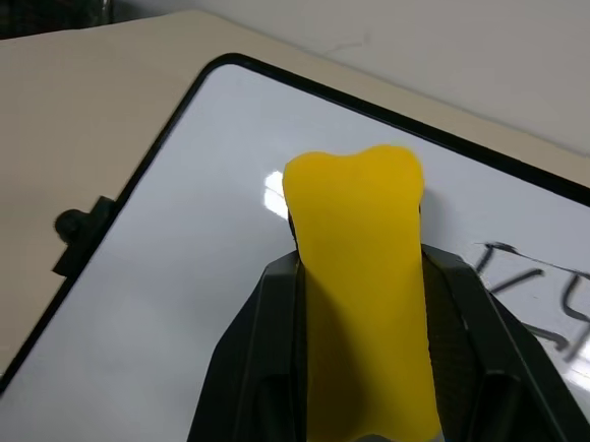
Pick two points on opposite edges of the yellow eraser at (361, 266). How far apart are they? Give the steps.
True size: about 6.5 cm
Endpoints: (350, 155), (378, 435)
Size in pixels = sqrt((378 - 350)^2 + (435 - 155)^2) = 281 px
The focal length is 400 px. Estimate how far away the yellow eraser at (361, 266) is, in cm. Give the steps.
Depth = focal length * true size / size in pixels = 400 * 6.5 / 281 = 9.3 cm
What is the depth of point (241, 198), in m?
0.135
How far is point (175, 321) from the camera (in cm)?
13.0
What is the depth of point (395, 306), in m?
0.090
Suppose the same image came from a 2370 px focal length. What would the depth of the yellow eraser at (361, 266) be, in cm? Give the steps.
Depth = focal length * true size / size in pixels = 2370 * 6.5 / 281 = 54.8 cm
